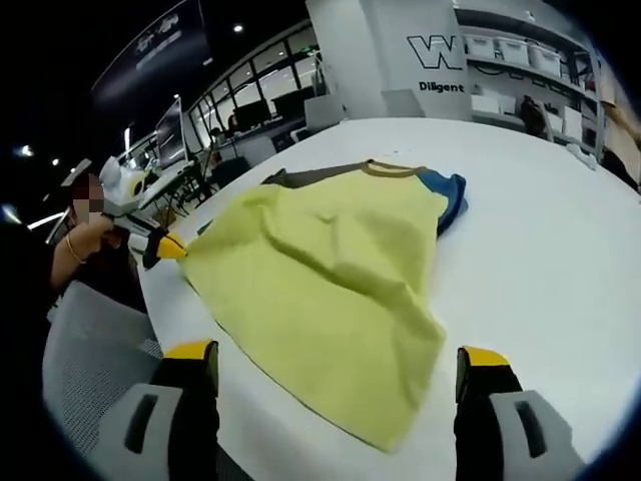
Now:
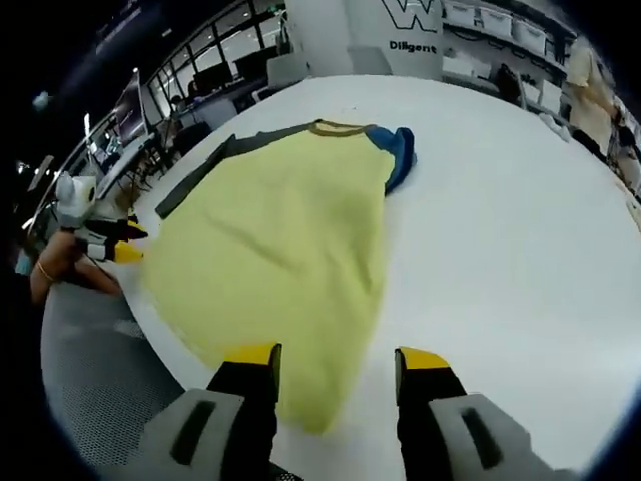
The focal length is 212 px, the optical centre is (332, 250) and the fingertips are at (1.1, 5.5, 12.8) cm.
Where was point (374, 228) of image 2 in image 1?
[428, 263]
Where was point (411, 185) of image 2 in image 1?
[463, 229]
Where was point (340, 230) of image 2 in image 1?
[396, 263]
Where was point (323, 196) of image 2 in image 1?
[378, 231]
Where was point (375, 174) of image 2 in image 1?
[428, 214]
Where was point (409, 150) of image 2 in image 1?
[460, 195]
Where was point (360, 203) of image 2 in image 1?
[414, 240]
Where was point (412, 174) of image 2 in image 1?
[464, 217]
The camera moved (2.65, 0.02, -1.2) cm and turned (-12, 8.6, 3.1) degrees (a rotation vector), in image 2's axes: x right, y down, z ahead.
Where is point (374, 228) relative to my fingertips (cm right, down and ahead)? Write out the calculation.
In image 1: (428, 263)
Lens distortion: too large to triangulate
Depth ≈ 18.4 cm
Right of the camera = (x - centre x) * depth / focal length = (374 - 332) * 18.4 / 212 = 3.6 cm
Down from the camera = (y - centre y) * depth / focal length = (228 - 250) * 18.4 / 212 = -1.9 cm
From the fingertips = (right, down, depth) - fingertips = (3.6, -1.9, 18.4) - (1.1, 5.5, 12.8) = (2.5, -7.4, 5.6) cm
Between the fingers? no
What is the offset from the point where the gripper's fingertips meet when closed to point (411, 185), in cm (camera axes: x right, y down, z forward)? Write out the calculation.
In image 1: (463, 229)
Lens distortion: too large to triangulate
Depth ≈ 24.0 cm
Right of the camera ≈ 9.6 cm
Down from the camera ≈ -8.0 cm
From the fingertips = (right, down, depth) - fingertips = (9.6, -8.0, 24.0) - (1.1, 5.5, 12.8) = (8.5, -13.5, 11.2) cm
Between the fingers? no
